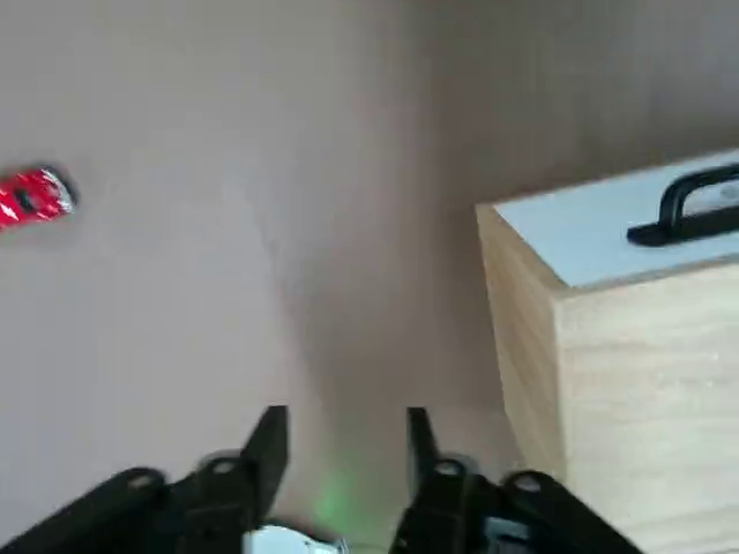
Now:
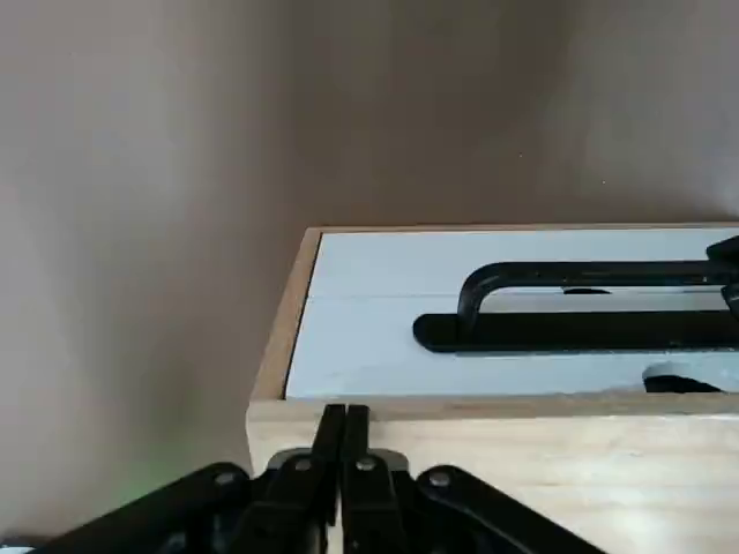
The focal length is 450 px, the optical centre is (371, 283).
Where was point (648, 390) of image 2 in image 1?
out of view
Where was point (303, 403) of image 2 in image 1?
[585, 286]
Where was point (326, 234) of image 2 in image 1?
[497, 205]
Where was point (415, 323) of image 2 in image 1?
[627, 235]
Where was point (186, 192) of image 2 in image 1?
[379, 195]
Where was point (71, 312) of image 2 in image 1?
[292, 312]
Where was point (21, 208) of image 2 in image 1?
[255, 234]
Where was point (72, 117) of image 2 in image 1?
[293, 155]
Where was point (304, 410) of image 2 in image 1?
[590, 288]
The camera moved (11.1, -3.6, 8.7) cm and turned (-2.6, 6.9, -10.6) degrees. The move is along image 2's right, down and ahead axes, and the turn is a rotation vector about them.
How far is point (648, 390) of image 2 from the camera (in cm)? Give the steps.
Same point in image 1: out of view, so can't triangulate
Depth ~ 17.4 cm
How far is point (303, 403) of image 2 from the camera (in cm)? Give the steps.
Same point in image 1: (585, 286)
Lens distortion: small
Without the rotation = (585, 286) rotated by (2.6, -6.9, 10.6) degrees = (520, 299)
Parallax in x = 520 - 303 = 217 px
Pixels from centre = 520 - 371 = 149 px
Depth = (focal length * move right - pixels from centre * move ahead) / parallax = (450 * 11.1 - 149 * 8.7) / 217 = (4995 - 1296.3) / 217 = 3698.7 / 217 = 17.0 cm
